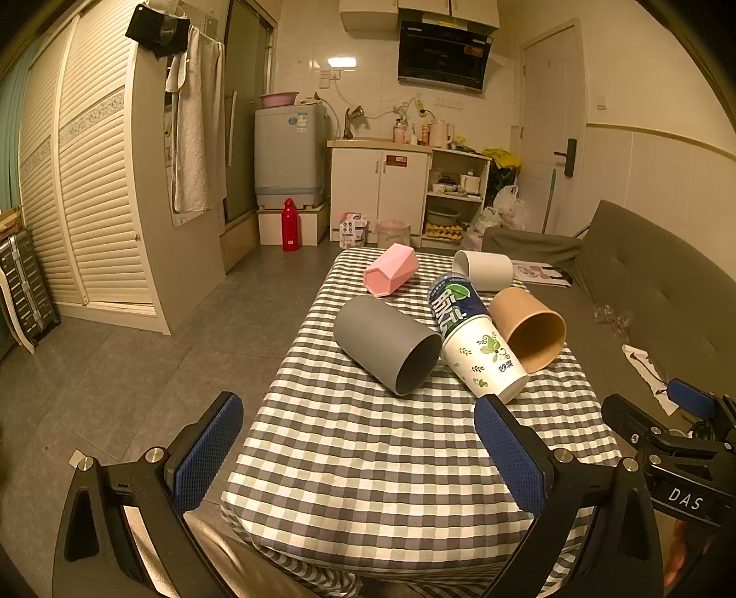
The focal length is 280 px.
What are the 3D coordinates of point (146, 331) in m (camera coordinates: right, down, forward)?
(-1.031, 0.083, 1.099)

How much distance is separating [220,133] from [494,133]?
2137 mm

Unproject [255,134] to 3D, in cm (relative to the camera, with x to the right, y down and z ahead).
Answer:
(-73.0, -128.4, 162.5)

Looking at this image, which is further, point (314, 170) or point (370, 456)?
point (314, 170)

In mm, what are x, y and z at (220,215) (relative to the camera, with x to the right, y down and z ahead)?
(-827, -595, 1490)

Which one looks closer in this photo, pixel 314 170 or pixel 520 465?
pixel 520 465

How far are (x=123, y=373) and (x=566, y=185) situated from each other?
8.235ft

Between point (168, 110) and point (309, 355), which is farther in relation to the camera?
point (168, 110)

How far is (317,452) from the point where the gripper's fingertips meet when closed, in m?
0.121

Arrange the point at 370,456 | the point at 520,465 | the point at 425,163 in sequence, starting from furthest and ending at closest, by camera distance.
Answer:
1. the point at 425,163
2. the point at 370,456
3. the point at 520,465

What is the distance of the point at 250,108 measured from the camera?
152.6 centimetres

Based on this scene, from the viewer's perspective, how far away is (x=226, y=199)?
1540mm

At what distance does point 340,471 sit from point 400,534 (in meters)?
0.071

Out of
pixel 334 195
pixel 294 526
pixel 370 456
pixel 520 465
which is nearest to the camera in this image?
pixel 520 465

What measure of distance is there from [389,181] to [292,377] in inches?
75.72

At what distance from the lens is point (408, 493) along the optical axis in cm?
18.2

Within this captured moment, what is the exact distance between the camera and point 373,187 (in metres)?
1.916

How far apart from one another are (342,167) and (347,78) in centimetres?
91.9

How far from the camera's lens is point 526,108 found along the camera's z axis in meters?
1.537

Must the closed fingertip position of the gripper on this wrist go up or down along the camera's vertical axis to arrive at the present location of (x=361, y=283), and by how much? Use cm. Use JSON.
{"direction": "up", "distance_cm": 8.9}

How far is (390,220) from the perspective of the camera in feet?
6.537

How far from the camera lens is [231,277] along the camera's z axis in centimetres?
160.1

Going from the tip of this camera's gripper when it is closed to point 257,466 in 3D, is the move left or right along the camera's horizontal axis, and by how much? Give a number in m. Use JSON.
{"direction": "left", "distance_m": 0.081}

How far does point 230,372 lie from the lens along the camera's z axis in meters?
0.958

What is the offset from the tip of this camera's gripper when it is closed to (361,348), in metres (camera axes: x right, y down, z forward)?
(0.004, -0.002, 0.143)

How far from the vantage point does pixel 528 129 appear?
1575mm

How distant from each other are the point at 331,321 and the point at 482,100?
2540 millimetres
